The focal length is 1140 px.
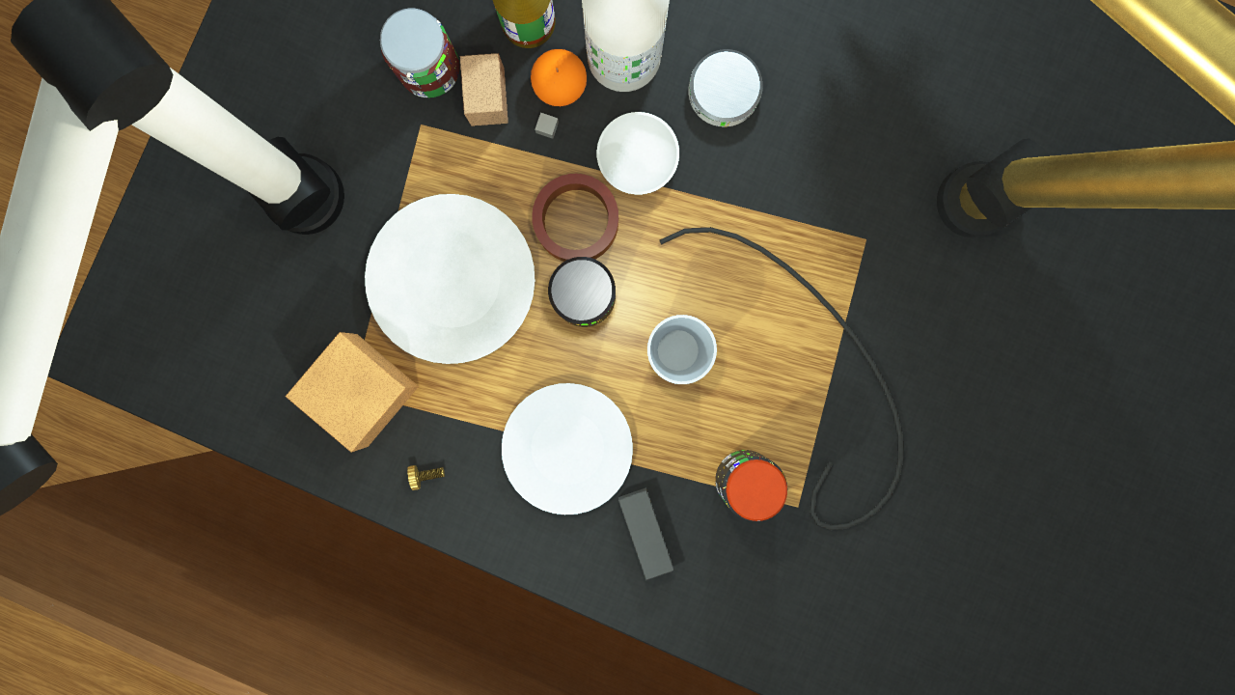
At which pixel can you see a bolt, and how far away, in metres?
[423,476], 1.326 metres

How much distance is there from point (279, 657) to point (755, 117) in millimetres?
833

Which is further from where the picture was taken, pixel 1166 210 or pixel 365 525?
pixel 365 525

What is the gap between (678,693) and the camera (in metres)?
1.888

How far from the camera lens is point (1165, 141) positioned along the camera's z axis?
1352mm

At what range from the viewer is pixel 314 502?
6.844ft

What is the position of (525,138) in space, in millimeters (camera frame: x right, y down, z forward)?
(-110, -248, 1352)

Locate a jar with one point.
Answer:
(420, 52)

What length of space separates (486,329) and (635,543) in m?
0.304

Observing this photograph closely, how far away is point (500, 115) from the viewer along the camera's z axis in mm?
1306

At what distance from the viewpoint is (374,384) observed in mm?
1260

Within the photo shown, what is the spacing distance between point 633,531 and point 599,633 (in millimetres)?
799

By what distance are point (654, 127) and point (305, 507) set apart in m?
1.058

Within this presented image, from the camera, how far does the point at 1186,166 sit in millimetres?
864

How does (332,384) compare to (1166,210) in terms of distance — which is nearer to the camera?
(332,384)

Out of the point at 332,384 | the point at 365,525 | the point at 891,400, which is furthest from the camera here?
the point at 365,525

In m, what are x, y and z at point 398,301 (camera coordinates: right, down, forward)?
(-0.258, -0.054, 1.340)

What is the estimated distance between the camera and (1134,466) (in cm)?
134.7

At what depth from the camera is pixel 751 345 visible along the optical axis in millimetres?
1348
